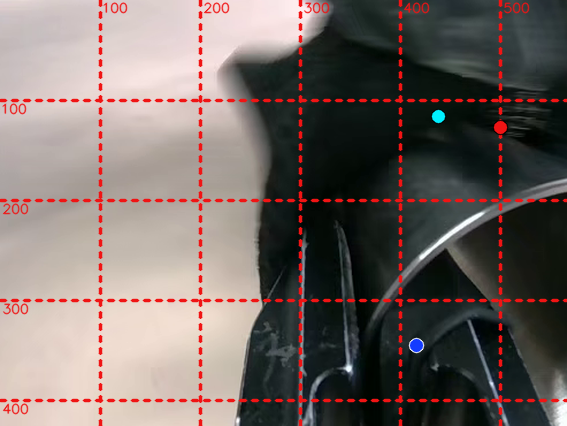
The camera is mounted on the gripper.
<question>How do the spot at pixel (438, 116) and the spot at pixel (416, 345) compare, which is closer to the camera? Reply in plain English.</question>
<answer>That's the spot at pixel (416, 345).</answer>
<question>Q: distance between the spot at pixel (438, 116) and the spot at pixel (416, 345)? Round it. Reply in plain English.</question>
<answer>About 4 cm apart.</answer>
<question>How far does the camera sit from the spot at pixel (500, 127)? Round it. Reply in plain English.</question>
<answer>Around 8 cm.</answer>
